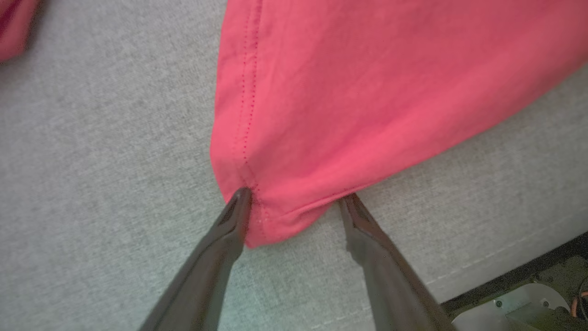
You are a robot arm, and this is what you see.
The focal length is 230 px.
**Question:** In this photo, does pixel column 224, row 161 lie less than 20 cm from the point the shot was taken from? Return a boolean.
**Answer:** true

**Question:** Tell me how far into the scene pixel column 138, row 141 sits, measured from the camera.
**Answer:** 9.8 cm

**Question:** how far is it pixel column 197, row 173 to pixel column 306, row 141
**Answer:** 4.8 cm

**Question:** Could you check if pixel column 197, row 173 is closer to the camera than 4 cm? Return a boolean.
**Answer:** false

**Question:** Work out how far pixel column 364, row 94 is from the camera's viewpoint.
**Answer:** 9.4 cm

